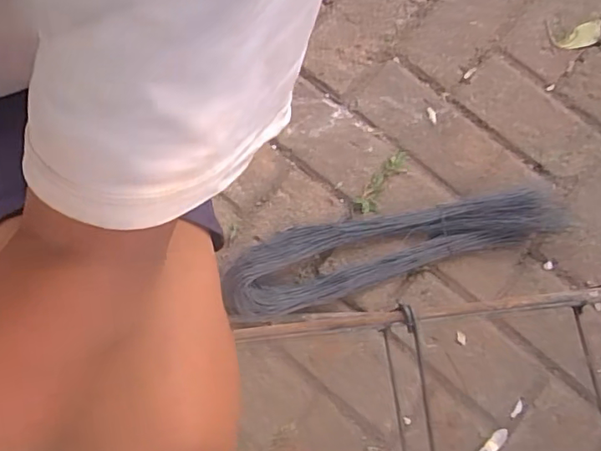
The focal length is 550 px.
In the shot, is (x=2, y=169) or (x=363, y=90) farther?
(x=363, y=90)

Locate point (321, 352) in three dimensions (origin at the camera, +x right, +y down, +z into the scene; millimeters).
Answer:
(25, 158, 674)

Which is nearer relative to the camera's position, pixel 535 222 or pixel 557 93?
pixel 535 222

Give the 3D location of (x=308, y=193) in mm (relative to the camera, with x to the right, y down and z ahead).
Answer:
(9, -40, 730)

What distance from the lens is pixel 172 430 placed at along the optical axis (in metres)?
0.28

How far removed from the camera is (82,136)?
0.703 ft

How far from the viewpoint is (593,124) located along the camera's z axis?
2.535ft

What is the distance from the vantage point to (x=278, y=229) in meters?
0.71

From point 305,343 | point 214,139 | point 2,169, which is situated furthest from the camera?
point 305,343

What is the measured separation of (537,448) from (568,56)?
510 millimetres

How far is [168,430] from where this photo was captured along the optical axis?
0.915 ft

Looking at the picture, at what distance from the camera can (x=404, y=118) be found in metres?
0.76

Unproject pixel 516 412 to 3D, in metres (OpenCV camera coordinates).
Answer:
(0.262, 0.230, 0.676)

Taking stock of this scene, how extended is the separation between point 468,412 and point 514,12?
1.749 ft

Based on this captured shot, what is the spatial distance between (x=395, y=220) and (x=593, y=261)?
0.25 m

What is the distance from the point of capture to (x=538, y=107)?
2.533ft

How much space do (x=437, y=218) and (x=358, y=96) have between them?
0.646ft

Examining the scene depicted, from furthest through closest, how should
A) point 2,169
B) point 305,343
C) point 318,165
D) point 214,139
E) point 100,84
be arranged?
1. point 318,165
2. point 305,343
3. point 2,169
4. point 214,139
5. point 100,84

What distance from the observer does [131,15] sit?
0.19 m

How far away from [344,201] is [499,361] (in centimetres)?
27.5

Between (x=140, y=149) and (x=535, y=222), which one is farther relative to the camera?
(x=535, y=222)

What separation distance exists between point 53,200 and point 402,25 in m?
0.66

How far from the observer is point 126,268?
259 millimetres
